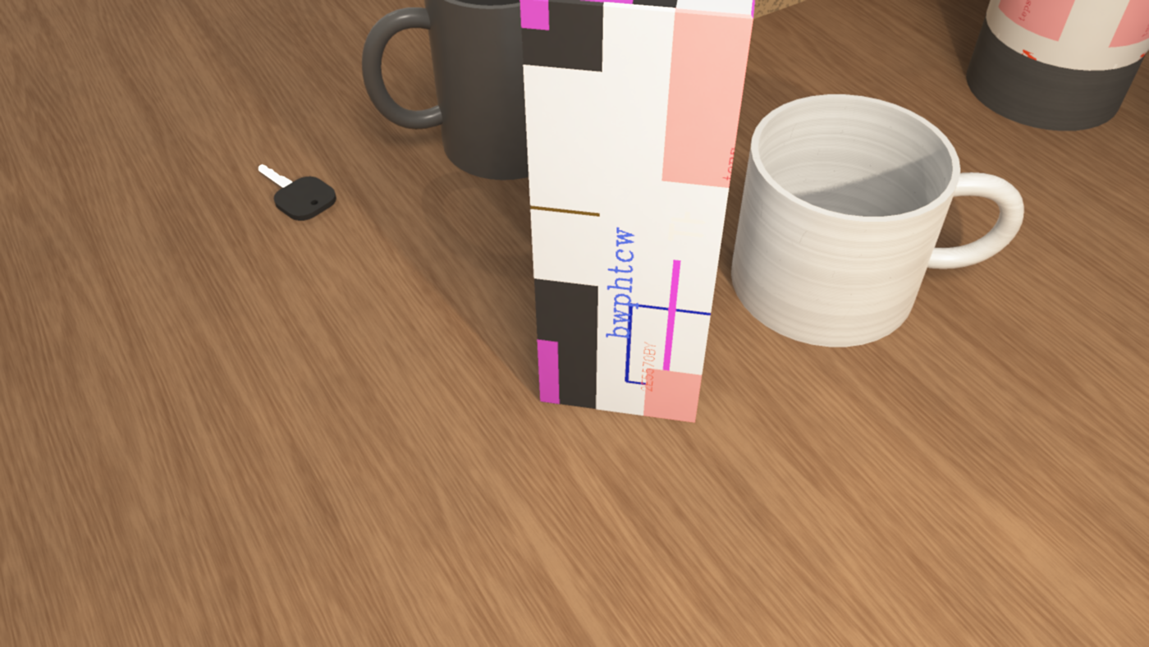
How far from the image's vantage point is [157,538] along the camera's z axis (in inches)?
14.96

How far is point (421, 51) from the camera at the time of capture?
0.614 meters

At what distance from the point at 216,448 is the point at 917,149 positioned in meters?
0.336

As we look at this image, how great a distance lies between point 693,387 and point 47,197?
0.364 m

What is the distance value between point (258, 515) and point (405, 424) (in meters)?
0.070

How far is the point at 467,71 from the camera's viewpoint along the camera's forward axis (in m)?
0.480

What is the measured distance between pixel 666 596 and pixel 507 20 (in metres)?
0.271

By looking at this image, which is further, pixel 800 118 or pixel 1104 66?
pixel 1104 66

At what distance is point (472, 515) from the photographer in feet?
1.267

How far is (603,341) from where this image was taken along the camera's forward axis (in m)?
0.387

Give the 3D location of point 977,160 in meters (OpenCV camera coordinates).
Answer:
(0.223, -0.090, 0.536)

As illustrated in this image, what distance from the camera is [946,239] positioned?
0.493 metres

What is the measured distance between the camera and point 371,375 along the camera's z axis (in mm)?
435

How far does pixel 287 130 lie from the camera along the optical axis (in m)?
0.558

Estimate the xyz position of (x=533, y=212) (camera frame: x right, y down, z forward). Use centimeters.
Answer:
(-1.4, -3.9, 34.3)

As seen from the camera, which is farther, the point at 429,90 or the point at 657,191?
the point at 429,90

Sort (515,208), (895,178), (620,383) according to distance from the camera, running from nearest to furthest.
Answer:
(620,383) < (895,178) < (515,208)
